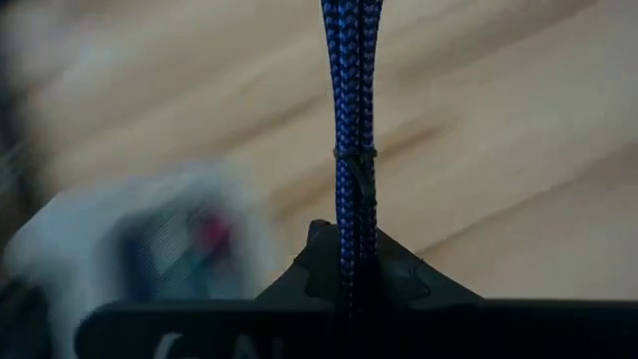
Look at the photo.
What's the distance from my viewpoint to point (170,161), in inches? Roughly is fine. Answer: About 11 inches
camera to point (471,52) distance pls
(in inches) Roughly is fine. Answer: About 10 inches
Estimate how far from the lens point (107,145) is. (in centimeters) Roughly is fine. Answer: About 28 centimeters
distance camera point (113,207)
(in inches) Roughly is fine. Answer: About 11 inches
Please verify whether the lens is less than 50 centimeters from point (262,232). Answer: Yes
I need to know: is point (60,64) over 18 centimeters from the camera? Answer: Yes
